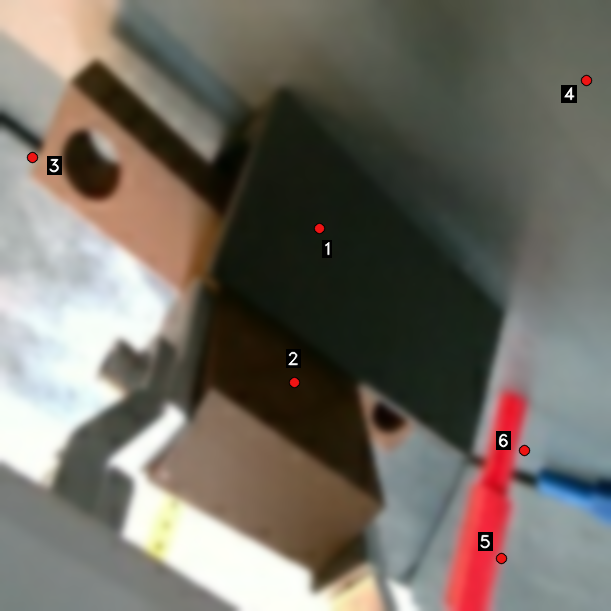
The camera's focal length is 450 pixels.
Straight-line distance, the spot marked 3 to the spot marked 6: 42cm.
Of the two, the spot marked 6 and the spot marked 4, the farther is the spot marked 6.
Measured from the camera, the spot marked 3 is 31cm away.
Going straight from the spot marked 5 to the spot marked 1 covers 46cm.
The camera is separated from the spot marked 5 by 48cm.
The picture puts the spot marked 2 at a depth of 13cm.
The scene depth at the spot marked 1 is 14cm.
